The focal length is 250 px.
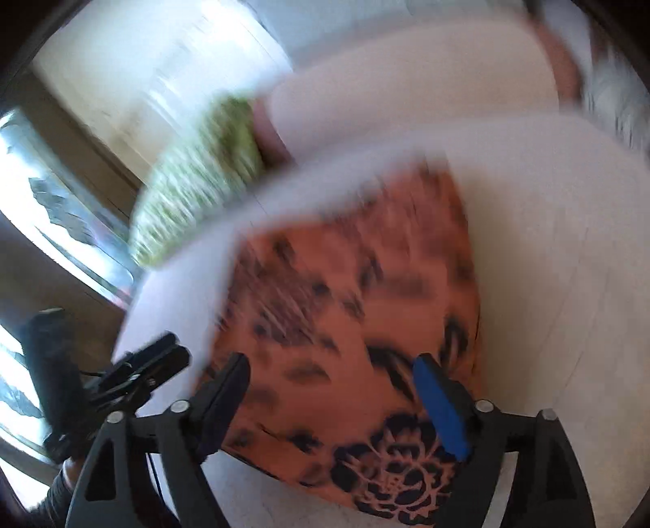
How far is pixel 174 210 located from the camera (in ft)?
1.821

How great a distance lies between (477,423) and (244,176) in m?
0.624

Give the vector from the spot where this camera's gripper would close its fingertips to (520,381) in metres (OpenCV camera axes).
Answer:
(0.152, 0.041, 0.018)

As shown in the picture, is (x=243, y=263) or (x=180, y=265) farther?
(x=180, y=265)

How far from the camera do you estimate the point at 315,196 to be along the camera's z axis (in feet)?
1.470

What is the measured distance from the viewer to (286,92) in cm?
47.1

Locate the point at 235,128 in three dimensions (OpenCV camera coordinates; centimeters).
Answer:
(-26.3, -43.7, 56.6)

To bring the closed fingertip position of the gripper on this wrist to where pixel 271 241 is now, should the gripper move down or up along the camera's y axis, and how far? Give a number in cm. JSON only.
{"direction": "up", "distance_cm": 8.5}

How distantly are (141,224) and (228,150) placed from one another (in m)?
0.347

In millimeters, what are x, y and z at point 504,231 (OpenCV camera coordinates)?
(194, -59, 225)

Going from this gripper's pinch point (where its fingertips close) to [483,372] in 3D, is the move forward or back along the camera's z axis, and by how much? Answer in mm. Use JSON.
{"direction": "forward", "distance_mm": 39}

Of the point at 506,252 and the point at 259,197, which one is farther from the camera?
the point at 259,197

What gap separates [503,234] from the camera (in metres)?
0.224

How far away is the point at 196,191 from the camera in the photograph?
0.531m

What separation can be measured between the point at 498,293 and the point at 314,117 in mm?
518

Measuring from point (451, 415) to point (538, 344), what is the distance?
0.507 feet

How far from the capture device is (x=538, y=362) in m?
0.147

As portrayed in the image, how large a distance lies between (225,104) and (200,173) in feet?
0.910

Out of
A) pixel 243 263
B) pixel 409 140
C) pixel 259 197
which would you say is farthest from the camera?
pixel 259 197

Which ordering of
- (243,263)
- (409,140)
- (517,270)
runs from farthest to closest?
(409,140) → (243,263) → (517,270)

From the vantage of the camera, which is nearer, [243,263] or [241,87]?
[243,263]

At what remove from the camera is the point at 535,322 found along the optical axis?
6.39 inches

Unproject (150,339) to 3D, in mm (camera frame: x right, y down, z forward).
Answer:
(-418, 128, 467)

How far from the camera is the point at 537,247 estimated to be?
7.63 inches

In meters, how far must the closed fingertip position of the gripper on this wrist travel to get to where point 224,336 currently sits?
0.149

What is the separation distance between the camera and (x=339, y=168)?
1.558 ft

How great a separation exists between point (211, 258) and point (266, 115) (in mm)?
386
